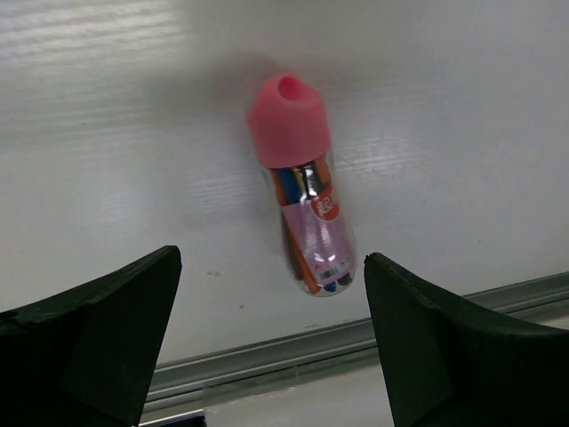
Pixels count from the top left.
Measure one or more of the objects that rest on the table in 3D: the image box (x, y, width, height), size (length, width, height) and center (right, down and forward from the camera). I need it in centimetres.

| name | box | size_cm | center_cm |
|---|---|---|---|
| pink pencil bottle | [247, 75, 110, 221] | [12.8, 4.4, 4.5] | [1.2, -1.5, 20.7] |

